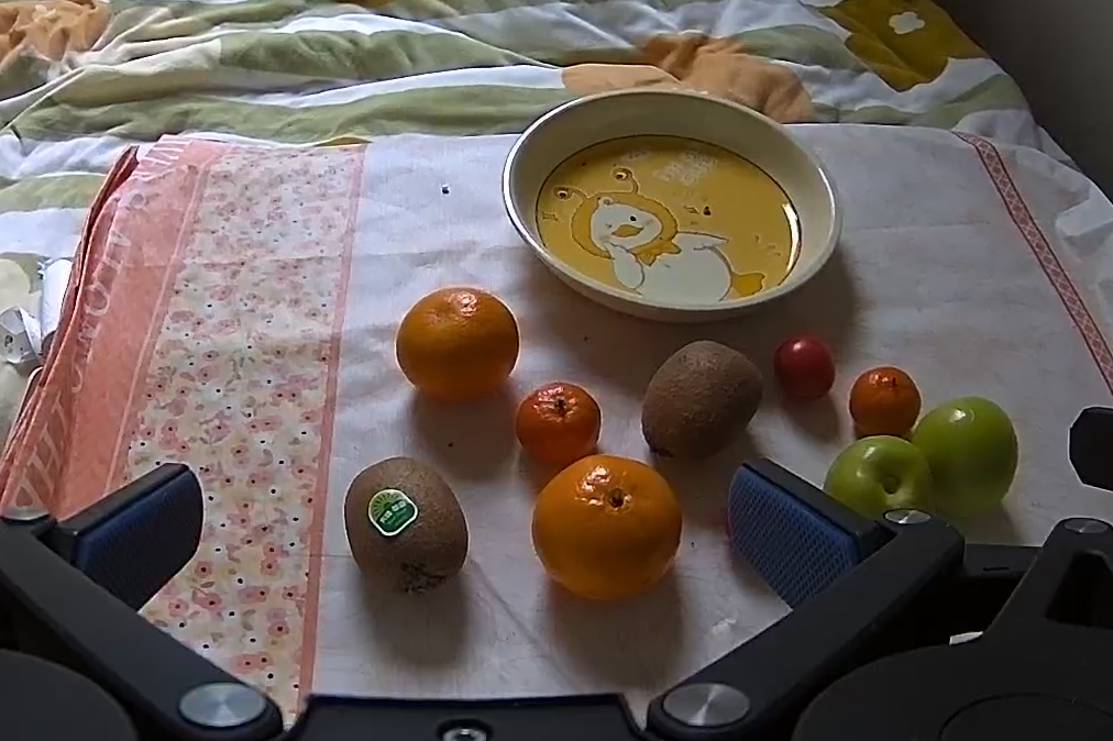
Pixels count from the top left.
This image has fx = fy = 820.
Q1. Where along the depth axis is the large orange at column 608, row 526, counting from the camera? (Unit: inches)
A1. 12.1

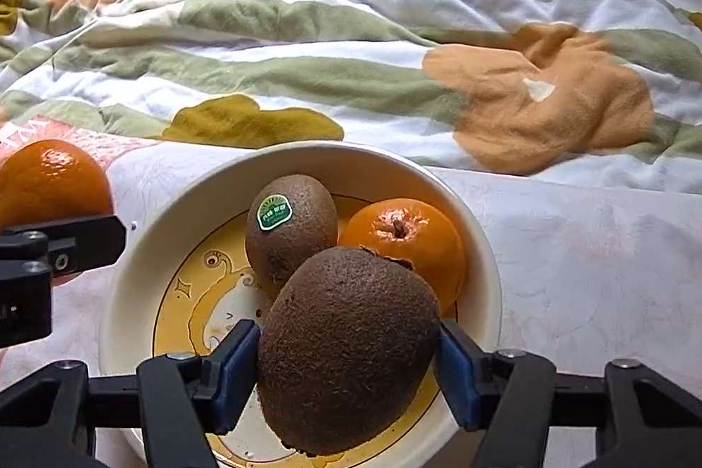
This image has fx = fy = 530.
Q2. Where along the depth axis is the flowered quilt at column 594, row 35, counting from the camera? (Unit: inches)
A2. 23.8

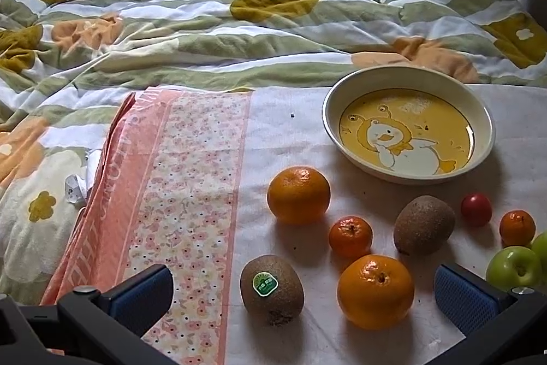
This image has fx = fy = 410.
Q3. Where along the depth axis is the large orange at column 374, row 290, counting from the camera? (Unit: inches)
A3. 11.7

